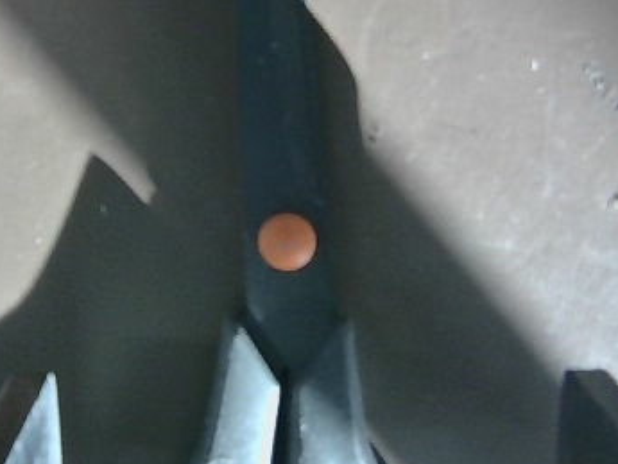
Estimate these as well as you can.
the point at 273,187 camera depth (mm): 143
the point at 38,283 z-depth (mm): 150
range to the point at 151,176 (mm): 146
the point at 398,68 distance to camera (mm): 143
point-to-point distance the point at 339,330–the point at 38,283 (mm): 55
